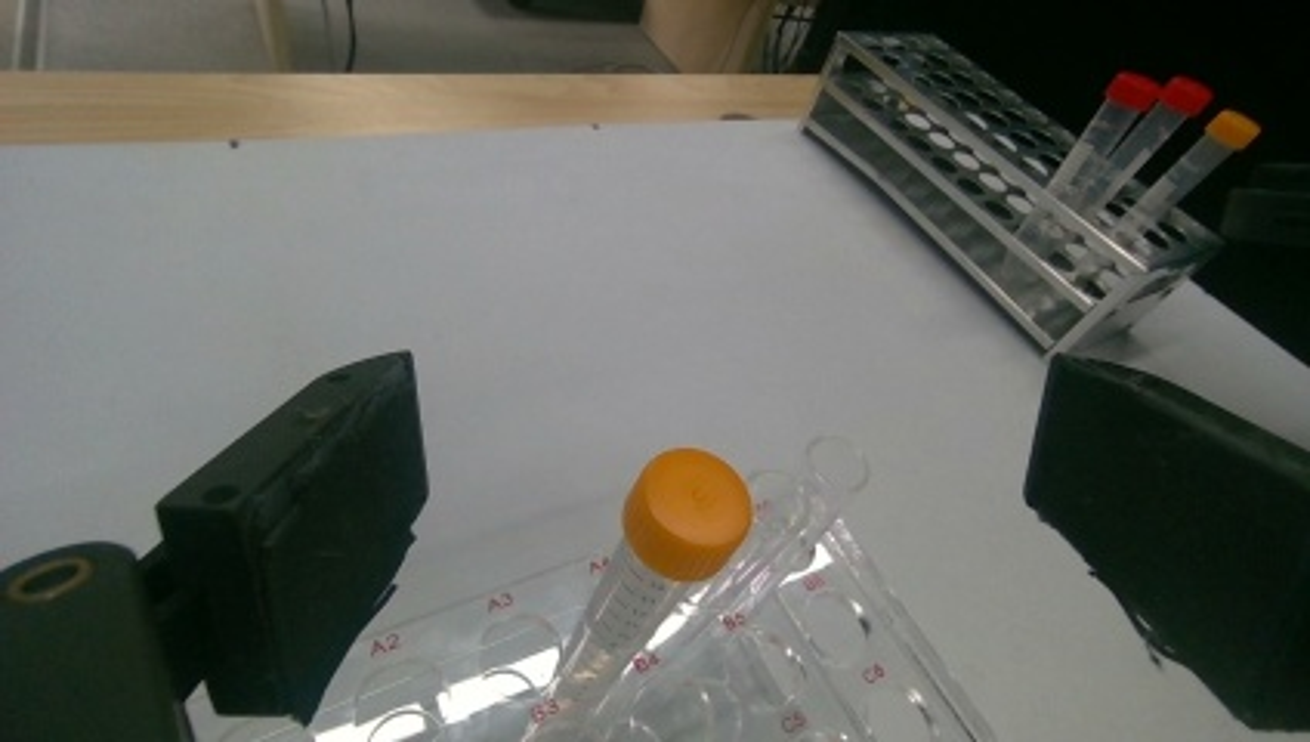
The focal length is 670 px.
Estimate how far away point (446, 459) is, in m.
0.24
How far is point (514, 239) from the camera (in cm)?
33.3
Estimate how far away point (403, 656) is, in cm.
13.9
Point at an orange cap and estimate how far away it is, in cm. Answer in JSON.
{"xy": [690, 502], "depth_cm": 11.4}
